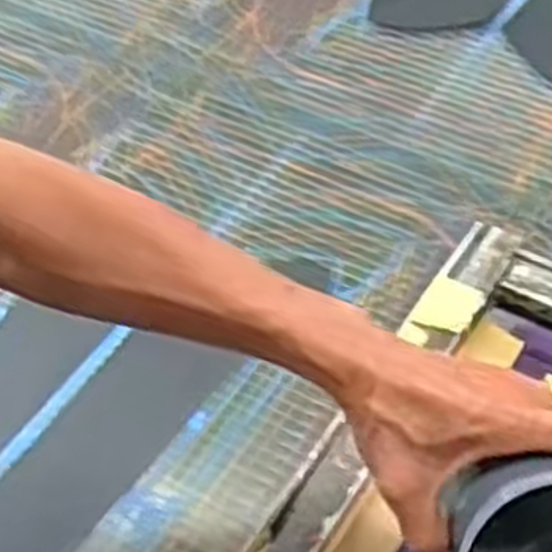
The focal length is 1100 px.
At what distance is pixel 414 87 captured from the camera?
96.9 cm

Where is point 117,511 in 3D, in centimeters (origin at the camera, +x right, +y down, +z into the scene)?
(-10.3, 15.4, 71.5)

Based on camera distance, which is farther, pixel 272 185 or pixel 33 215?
pixel 272 185

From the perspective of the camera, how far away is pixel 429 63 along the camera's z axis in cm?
98.8

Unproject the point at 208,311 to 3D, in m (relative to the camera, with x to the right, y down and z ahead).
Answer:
(-0.034, 0.018, 0.555)

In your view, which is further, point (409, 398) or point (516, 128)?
point (516, 128)

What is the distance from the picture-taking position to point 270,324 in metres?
0.560

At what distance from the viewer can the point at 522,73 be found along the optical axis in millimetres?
967

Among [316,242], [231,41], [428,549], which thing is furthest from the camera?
[231,41]

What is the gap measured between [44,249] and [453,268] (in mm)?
343

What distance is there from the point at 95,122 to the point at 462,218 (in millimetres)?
337

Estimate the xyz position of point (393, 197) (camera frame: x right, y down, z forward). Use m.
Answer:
(0.094, -0.062, 0.880)

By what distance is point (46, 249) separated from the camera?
21.66 inches

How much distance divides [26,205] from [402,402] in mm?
211

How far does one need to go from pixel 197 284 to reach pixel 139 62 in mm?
510

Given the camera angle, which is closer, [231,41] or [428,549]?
[428,549]

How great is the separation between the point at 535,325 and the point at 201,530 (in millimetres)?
280

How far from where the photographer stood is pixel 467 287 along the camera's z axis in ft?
2.546

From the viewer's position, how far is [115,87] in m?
1.000

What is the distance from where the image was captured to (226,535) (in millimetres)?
701

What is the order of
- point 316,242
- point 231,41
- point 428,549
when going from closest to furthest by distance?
point 428,549, point 316,242, point 231,41

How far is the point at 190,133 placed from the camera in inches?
37.72

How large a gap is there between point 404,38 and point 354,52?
50 mm
